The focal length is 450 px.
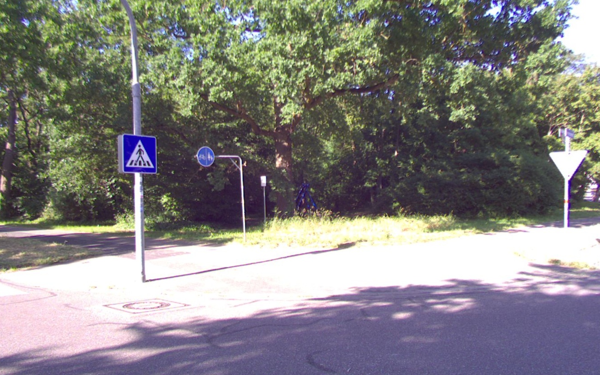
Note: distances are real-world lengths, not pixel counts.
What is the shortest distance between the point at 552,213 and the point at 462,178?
19.2 ft

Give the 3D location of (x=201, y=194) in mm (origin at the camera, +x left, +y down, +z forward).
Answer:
(5323, 331, 23788)

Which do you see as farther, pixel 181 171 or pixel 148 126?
pixel 181 171

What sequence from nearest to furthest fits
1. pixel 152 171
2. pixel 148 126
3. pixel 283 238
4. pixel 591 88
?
pixel 152 171, pixel 283 238, pixel 148 126, pixel 591 88

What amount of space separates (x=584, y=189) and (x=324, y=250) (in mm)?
37498

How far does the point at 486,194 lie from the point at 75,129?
2288 cm

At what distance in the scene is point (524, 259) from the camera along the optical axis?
11.7 m

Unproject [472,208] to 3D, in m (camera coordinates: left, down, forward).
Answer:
(-10.55, 1.29, 28.27)

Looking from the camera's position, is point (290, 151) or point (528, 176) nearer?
point (290, 151)

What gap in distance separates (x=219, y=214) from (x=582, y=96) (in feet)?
103

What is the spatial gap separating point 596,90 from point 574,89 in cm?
372

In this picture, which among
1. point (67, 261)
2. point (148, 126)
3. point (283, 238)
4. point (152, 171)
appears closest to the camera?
point (152, 171)

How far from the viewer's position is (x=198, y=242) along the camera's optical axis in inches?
626

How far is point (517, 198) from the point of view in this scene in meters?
27.1

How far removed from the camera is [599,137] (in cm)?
3686

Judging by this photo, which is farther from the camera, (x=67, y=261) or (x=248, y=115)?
(x=248, y=115)

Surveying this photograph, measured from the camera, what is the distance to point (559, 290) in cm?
800

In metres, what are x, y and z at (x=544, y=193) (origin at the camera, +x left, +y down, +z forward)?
(-14.63, 0.35, 27.98)

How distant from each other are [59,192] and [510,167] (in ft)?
89.5

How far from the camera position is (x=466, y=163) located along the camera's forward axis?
29.1 meters

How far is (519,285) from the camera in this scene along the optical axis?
8.60 metres

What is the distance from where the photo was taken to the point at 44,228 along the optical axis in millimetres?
25402

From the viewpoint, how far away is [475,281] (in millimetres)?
8942
